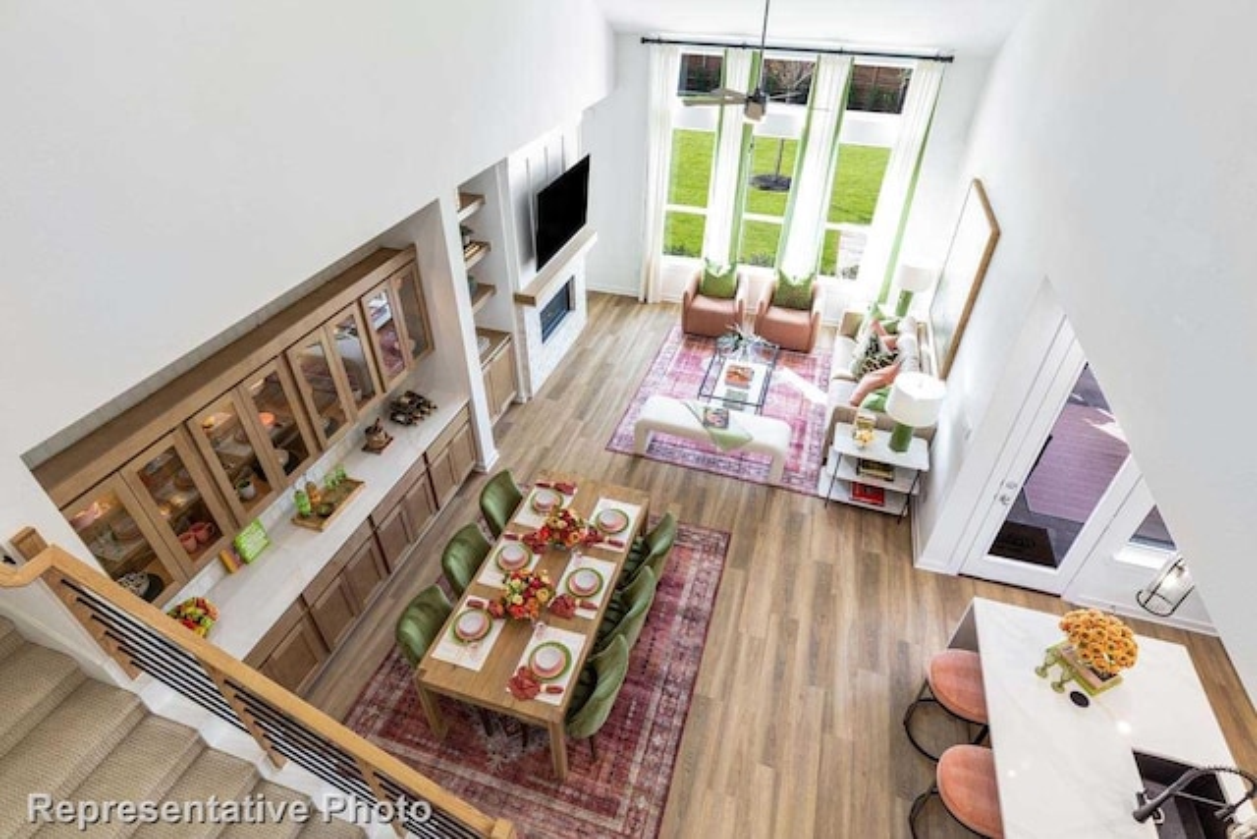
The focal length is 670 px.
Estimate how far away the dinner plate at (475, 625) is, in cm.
387.9
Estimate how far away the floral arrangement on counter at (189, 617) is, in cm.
343.8
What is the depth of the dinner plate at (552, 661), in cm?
372.9
